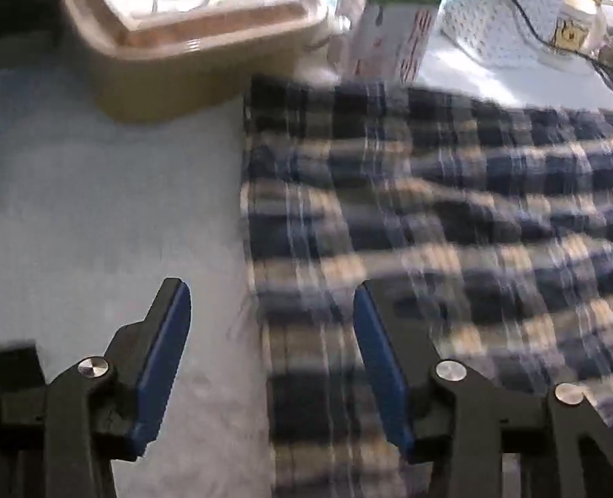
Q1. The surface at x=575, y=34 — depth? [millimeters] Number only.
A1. 334

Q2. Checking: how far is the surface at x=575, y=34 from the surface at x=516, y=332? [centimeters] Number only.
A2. 36.4

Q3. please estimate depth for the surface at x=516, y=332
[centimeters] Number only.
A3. 17.9

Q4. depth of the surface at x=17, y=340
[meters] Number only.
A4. 0.144

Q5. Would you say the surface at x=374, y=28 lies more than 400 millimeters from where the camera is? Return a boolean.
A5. False

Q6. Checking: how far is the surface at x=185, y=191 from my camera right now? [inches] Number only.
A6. 8.1

